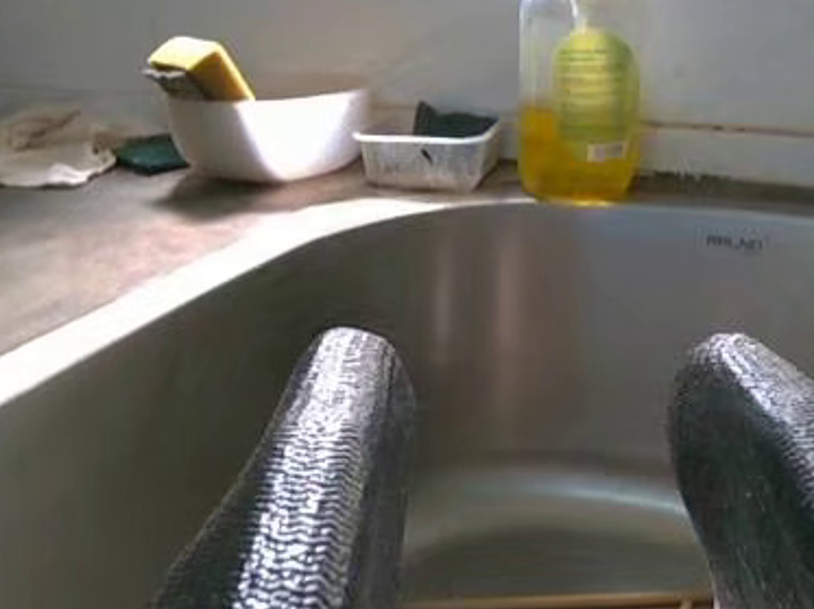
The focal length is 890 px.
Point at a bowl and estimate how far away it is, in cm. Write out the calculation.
Pixel: (273, 138)
Opposite edges: (175, 143), (364, 126)
Span in pixels = √((364 − 175)² + (143 − 126)²) = 190 px
Real span ≈ 12.1 cm
Distance = focal length × real span / span in pixels = 890 × 12.1 / 190 = 56.7 cm
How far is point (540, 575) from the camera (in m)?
0.512
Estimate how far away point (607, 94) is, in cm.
49.1
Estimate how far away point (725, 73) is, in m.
0.529
